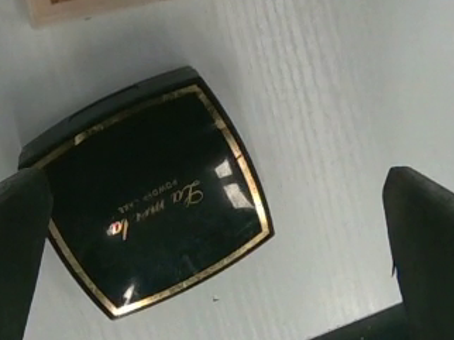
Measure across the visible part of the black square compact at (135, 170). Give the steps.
Physical size ≈ 6.8 cm
Edges: (100, 100), (193, 285)
Size in the image = √((193 - 100)² + (285 - 100)²) = 207 px
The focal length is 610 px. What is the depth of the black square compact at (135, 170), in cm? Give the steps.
Distance from the camera = focal length · physical size / size in the image = 610 · 6.8 / 207 = 20.0 cm
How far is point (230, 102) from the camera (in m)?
0.206
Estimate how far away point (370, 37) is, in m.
0.212
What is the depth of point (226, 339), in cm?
23.0
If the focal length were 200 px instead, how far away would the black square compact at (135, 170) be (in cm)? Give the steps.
Distance from the camera = focal length · physical size / size in the image = 200 · 6.8 / 207 = 6.6 cm
